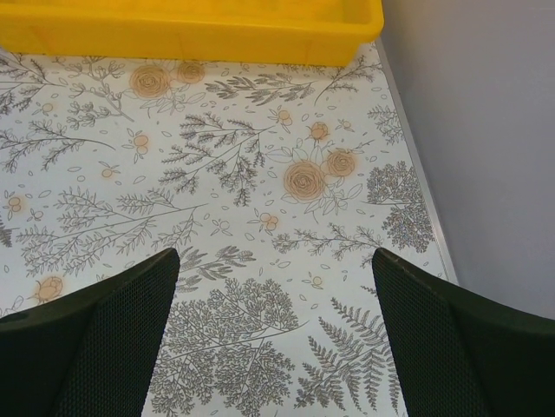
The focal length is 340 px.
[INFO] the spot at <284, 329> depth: 28.2 cm
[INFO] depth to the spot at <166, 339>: 27.0 cm
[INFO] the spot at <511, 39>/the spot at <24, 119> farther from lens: the spot at <24, 119>
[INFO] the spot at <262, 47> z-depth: 32.3 cm
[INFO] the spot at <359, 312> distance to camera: 29.2 cm
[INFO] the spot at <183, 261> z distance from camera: 28.9 cm
